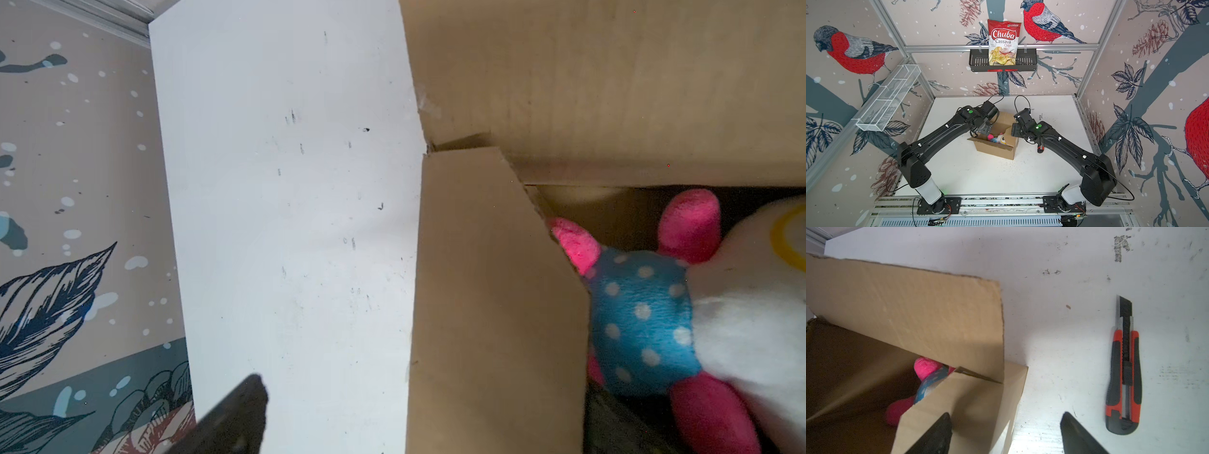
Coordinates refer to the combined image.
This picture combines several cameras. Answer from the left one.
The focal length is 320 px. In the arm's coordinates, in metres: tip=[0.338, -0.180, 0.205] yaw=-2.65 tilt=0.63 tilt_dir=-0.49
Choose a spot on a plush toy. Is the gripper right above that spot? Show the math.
Plush toy: at (772, 321)
Spot straight below the gripper: (495, 277)
Error right in the picture ≈ 0.125 m
Error up in the picture ≈ 0.007 m (measured parallel to the ground, though from here the point appears below the landing spot)
Picture right, in the arm's axes = (cos(yaw), sin(yaw)) = (cos(-2.65), sin(-2.65)) = (-0.882, -0.472)
Picture up, in the arm's axes = (-sin(yaw), cos(yaw)) = (0.472, -0.882)
Move = error right × picture right + error up × picture up = 0.125 × (-0.882, -0.472) + 0.007 × (0.472, -0.882) = (-0.107, -0.065) m
New position = tip + move = (0.338, -0.180) + (-0.107, -0.065) = (0.231, -0.245) m
Distance to move = √((-0.107)² + (-0.065)²) = 0.125 m
Lined up (within 0.02 m)? 0.125 ≥ 0.02, so no
